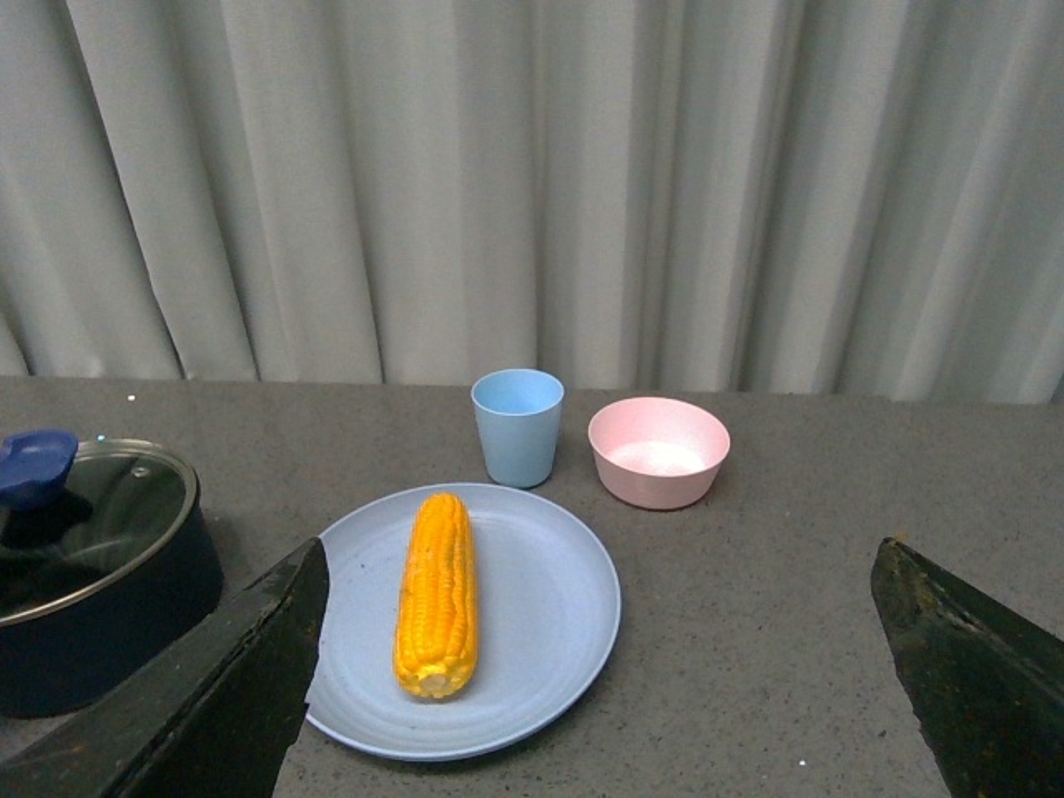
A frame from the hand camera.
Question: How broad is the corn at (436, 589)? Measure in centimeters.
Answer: 4.7 centimeters

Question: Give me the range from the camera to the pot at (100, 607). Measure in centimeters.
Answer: 36.8 centimeters

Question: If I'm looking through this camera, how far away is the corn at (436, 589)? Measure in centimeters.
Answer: 40.6 centimeters

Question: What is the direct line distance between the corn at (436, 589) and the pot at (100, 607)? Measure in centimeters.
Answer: 18.7 centimeters

